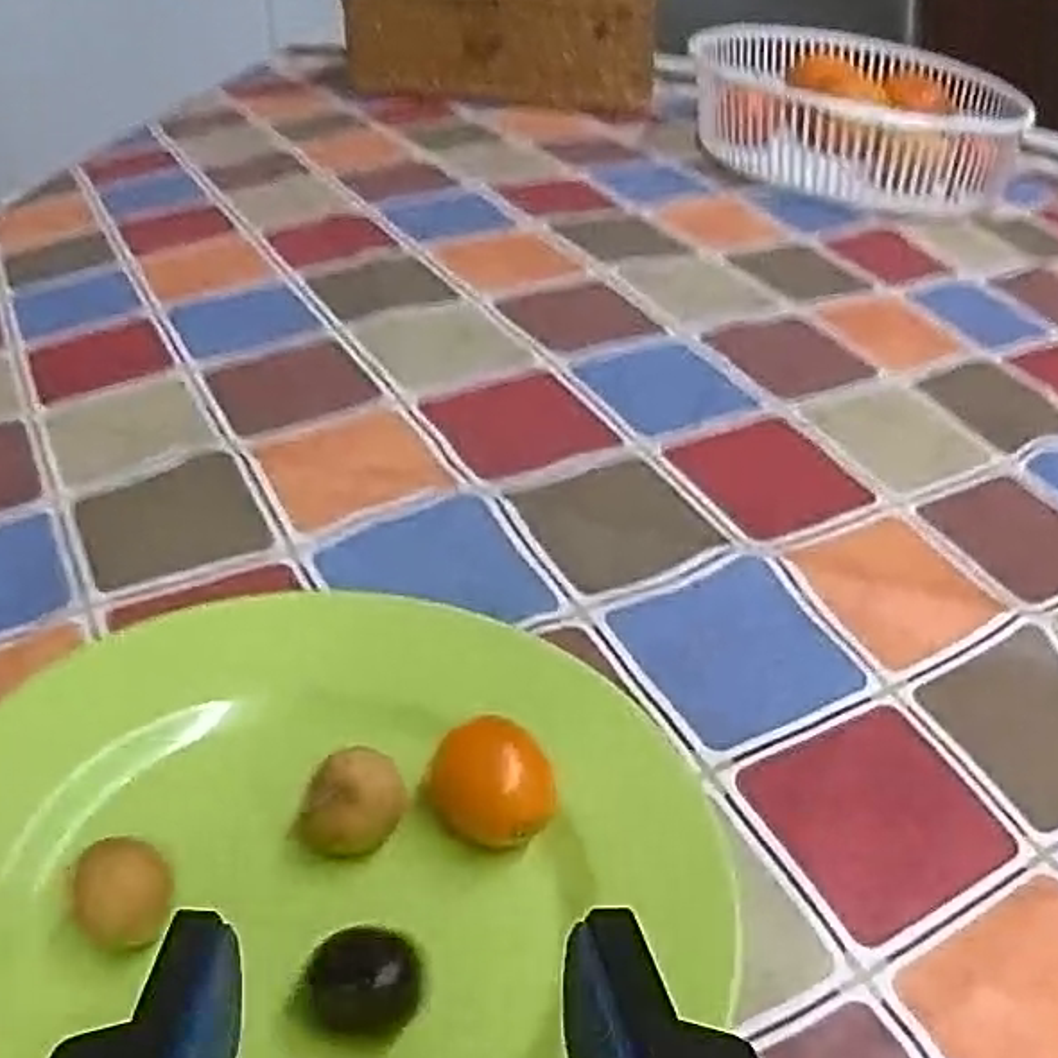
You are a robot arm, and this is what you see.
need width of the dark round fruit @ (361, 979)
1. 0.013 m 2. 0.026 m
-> 2
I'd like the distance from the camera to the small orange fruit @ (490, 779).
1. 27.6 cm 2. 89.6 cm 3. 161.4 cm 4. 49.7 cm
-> 1
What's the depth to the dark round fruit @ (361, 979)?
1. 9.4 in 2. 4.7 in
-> 1
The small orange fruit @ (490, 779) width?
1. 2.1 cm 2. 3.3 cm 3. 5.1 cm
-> 2
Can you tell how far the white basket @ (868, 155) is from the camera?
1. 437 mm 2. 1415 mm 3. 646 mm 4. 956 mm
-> 3
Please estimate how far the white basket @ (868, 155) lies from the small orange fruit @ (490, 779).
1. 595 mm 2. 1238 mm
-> 1
